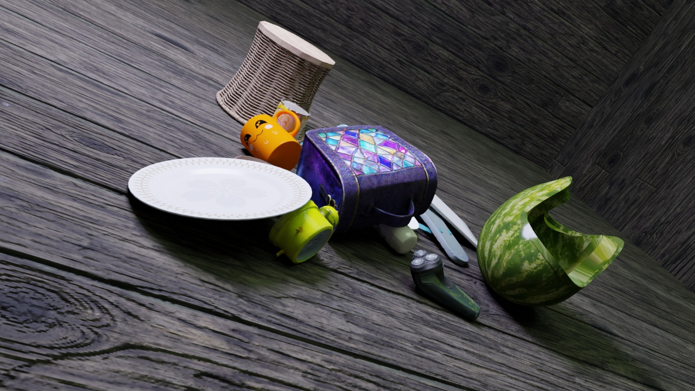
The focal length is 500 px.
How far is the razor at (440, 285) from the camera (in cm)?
82.7
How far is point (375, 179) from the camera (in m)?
0.808
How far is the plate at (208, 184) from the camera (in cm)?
68.8
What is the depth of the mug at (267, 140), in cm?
93.9
